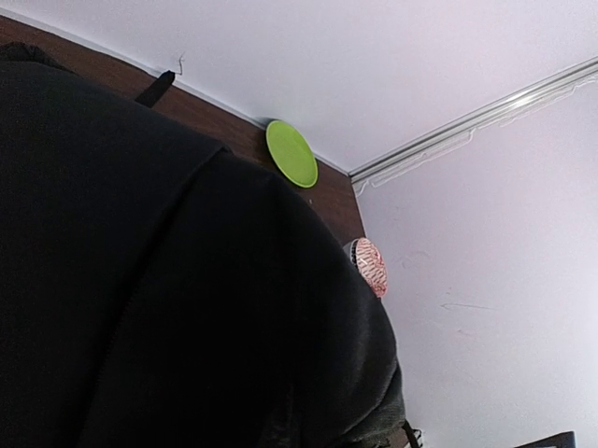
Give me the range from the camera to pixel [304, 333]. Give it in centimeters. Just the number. 8.4
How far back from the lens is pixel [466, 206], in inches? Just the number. 27.8
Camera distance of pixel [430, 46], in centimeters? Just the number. 48.4
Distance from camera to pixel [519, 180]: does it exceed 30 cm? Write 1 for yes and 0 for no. 1
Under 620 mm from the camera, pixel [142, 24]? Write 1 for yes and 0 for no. 1
